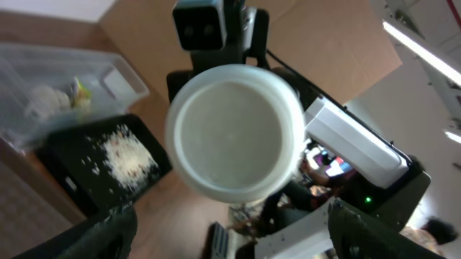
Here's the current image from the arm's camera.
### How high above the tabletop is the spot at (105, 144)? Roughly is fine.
0 mm.

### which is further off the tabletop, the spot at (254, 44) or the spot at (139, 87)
The spot at (254, 44).

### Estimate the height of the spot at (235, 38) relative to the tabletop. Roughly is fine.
381 mm.

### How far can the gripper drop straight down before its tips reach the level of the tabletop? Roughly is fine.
345 mm.

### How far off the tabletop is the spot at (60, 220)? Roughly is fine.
0 mm.

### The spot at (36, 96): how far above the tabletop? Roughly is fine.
36 mm.

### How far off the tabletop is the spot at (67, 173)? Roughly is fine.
31 mm.

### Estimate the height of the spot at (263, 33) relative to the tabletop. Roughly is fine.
409 mm.

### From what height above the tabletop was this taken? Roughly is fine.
390 mm.

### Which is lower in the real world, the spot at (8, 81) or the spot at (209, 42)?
The spot at (8, 81).

